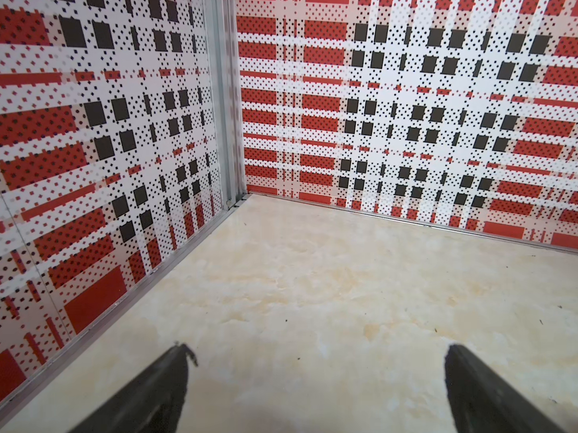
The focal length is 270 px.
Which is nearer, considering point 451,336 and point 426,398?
point 426,398

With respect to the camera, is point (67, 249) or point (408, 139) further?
point (408, 139)

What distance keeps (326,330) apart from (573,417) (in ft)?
0.69

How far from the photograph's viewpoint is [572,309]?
0.950ft

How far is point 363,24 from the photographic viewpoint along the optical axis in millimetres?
389

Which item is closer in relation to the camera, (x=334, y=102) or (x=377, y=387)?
(x=377, y=387)

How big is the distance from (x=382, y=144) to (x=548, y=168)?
270 millimetres

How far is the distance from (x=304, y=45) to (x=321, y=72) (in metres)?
0.05

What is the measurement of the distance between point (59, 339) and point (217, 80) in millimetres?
383

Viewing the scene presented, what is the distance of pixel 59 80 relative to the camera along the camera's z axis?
26.5 centimetres

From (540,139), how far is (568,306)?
0.24 meters

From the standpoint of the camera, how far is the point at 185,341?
26.8 centimetres

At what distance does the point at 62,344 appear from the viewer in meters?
0.32

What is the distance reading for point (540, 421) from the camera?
56 millimetres

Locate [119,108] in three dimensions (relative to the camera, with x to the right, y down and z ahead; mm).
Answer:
(-190, -115, 324)

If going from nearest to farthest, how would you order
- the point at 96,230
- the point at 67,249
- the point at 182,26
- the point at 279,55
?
the point at 67,249 < the point at 96,230 < the point at 182,26 < the point at 279,55

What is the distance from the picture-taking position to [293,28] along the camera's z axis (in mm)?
421

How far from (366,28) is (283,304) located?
1.277 ft

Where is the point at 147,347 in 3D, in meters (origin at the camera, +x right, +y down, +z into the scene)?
(-0.126, 0.111, 0.262)

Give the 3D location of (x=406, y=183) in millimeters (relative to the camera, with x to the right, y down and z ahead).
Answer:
(223, -59, 484)

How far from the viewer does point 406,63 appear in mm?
394

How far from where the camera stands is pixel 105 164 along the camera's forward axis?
322 mm

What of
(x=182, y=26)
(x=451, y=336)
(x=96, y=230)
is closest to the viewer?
(x=451, y=336)
